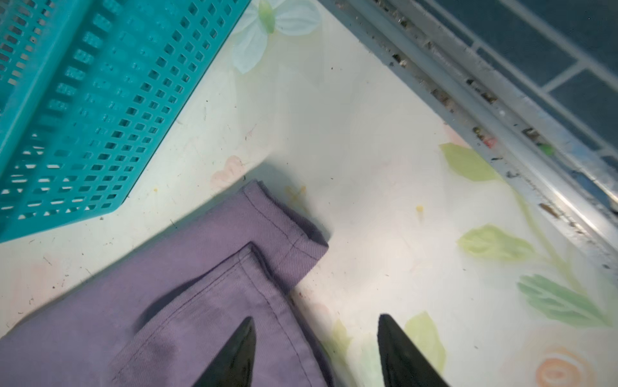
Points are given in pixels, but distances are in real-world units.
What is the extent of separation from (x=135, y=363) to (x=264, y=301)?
0.148 meters

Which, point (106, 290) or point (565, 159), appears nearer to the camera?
point (565, 159)

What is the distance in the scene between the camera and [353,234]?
172 millimetres

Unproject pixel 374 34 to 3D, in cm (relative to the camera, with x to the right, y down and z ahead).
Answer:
(5.8, -13.6, 19.4)

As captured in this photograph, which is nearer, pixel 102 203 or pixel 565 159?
pixel 565 159

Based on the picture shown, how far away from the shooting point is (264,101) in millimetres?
195

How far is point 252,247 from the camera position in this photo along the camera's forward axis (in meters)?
0.188

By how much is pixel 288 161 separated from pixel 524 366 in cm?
21.2

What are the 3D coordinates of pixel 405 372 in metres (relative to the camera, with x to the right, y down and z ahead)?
(0.030, 0.051, 0.069)

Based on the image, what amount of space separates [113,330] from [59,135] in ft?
0.628

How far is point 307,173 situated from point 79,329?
303 millimetres

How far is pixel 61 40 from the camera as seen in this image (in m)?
0.107

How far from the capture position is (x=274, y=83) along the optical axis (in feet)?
0.634

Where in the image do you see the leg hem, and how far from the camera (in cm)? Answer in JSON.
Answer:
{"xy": [267, 254], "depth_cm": 18.6}

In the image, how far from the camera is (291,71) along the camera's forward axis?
0.190 meters

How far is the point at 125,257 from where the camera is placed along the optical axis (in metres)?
0.229

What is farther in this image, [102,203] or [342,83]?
[102,203]

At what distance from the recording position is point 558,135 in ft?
0.580
